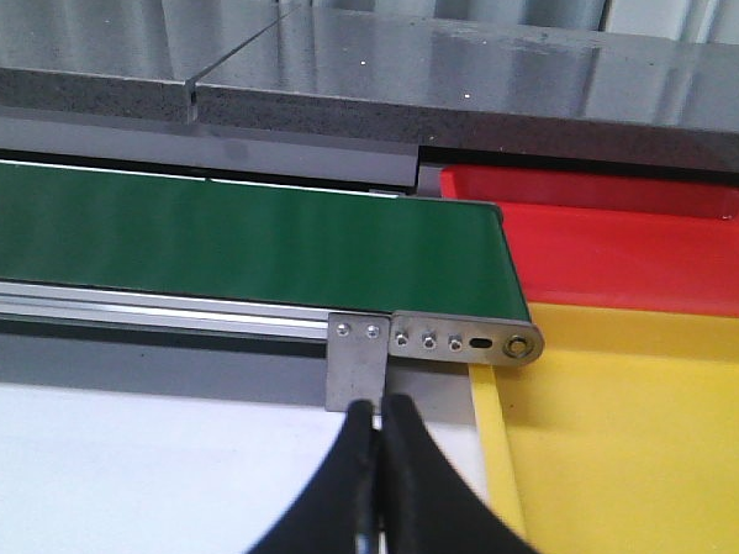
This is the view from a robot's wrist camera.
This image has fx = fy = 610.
In which horizontal direction in the image should the gripper be moved to increase its clearance from the metal bracket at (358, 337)?
A. right
B. left
A
Which way in the image, up or down, should the robot move the metal bracket to put it at the yellow tray at (629, 442)?
A. up
B. down
B
Going by the photo, to move the metal bracket to where the yellow tray at (629, 442) is, would you go right or left?
A. left
B. right
B
